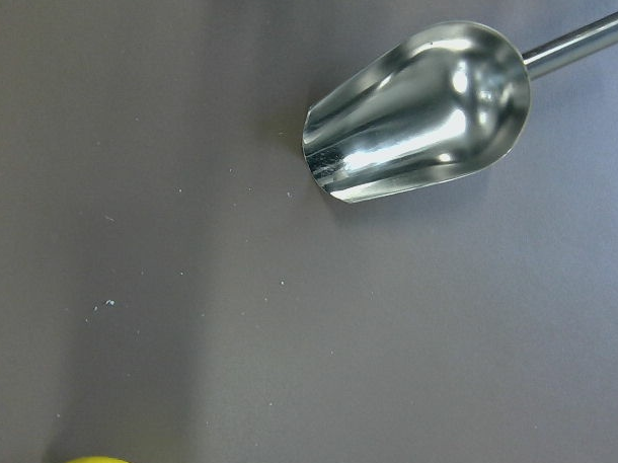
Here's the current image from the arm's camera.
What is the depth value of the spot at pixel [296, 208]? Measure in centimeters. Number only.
33.3
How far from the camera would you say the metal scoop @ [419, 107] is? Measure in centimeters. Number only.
31.1
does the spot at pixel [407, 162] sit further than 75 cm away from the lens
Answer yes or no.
No
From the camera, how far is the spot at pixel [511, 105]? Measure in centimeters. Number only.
30.7
